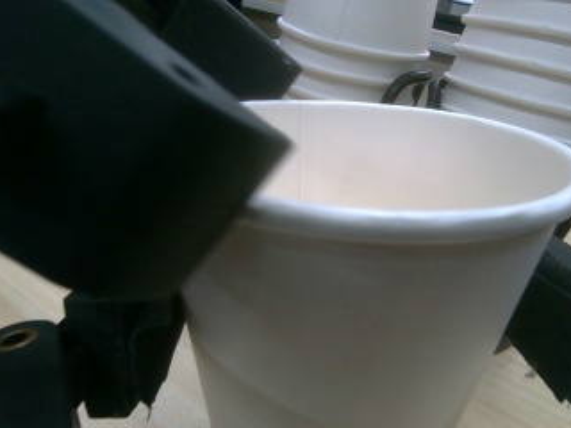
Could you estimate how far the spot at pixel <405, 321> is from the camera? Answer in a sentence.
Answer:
The distance between the camera and the spot at pixel <405, 321> comes out to 4.9 cm.
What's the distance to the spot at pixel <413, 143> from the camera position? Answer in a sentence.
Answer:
The depth of the spot at pixel <413, 143> is 9.8 cm.
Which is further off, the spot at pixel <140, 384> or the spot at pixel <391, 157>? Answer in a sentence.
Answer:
Of the spot at pixel <140, 384> and the spot at pixel <391, 157>, the one with the larger depth is the spot at pixel <391, 157>.
